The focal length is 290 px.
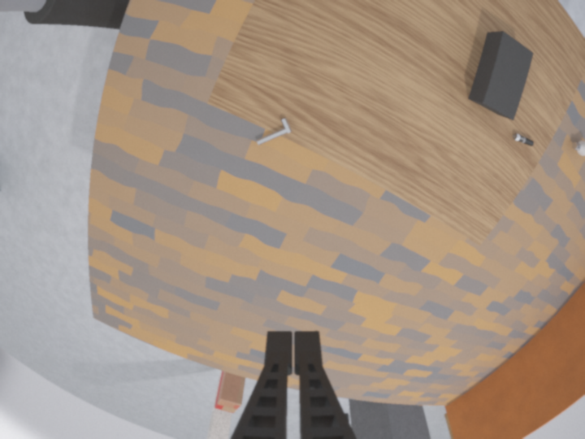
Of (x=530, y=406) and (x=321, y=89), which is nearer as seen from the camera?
(x=321, y=89)

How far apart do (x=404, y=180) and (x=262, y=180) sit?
0.661 ft

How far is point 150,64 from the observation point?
31.0cm

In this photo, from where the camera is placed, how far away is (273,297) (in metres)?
0.502

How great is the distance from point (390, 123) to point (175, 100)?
28.6 cm

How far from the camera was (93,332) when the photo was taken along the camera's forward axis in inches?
66.51

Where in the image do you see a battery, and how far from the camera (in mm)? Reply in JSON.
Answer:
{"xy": [522, 139], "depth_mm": 331}

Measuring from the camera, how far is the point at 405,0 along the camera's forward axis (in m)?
0.264

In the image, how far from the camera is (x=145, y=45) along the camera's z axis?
297 mm

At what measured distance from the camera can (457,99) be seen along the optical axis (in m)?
0.323

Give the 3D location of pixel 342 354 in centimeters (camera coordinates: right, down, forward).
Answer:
(11.2, 30.1, 58.9)

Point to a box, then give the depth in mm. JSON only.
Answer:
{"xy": [501, 74], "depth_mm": 265}

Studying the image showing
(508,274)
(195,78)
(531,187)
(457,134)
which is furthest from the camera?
(508,274)

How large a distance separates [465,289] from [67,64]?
5.108 ft

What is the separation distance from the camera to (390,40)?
0.962 feet

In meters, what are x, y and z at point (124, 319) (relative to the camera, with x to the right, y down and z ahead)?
(-0.390, 0.232, 0.561)

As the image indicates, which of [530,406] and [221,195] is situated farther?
[530,406]

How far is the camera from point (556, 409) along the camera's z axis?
0.415m

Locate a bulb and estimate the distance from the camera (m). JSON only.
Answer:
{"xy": [579, 147], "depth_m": 0.314}

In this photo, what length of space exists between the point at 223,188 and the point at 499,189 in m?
0.439

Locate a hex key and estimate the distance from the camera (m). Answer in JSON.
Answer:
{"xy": [276, 133], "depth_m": 0.353}
